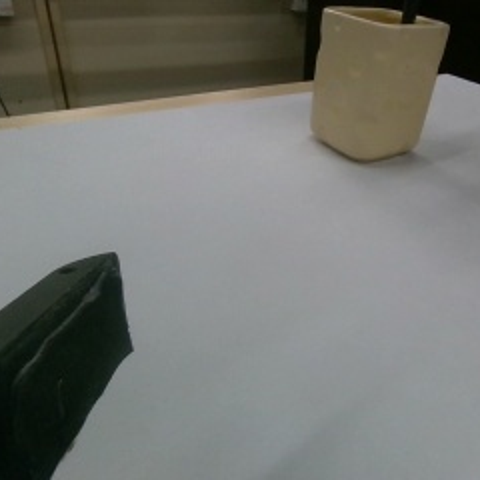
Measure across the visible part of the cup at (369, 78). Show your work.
Physical size ≈ 9.8 cm
Endpoints: (314, 72), (433, 86)
Size in pixels = √((433 − 314)² + (86 − 72)²) = 120 px
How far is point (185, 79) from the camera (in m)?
1.560
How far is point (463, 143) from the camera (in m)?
0.434
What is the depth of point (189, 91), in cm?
159.2
